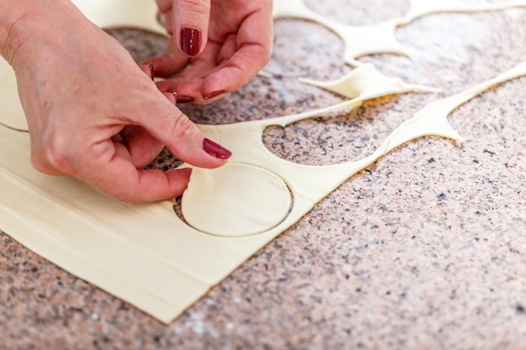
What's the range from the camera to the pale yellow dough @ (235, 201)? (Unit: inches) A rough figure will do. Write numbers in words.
twenty-four inches

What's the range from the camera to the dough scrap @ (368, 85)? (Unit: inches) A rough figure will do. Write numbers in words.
twenty-nine inches

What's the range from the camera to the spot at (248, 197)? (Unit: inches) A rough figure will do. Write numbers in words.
twenty-five inches

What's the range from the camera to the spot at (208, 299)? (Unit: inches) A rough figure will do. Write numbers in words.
twenty-two inches

